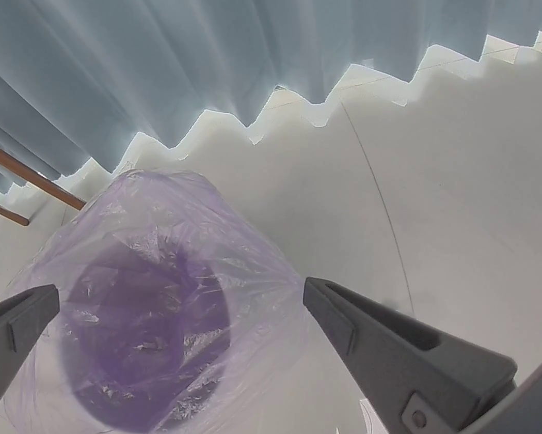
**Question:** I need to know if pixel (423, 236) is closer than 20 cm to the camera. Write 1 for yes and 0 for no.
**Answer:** 0

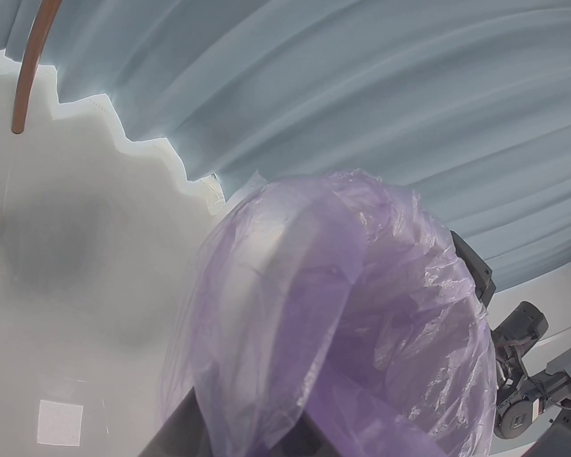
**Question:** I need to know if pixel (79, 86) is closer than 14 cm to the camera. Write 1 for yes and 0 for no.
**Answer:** 0

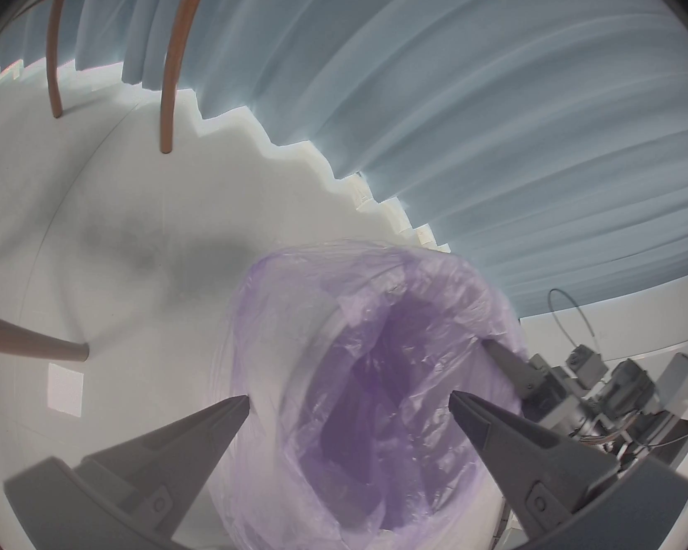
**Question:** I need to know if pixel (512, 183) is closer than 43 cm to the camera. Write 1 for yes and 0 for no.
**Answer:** 0

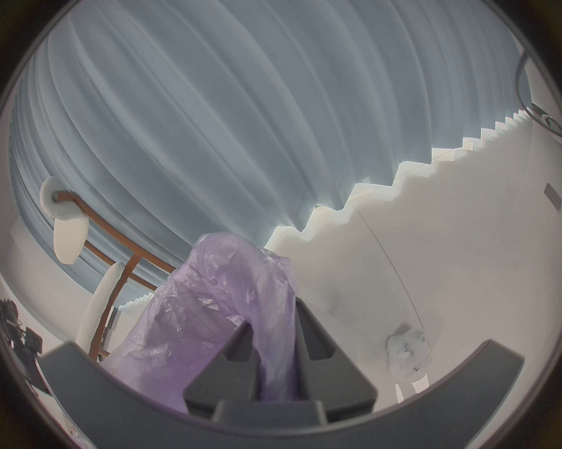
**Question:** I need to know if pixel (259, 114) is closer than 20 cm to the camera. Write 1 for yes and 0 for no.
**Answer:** 0

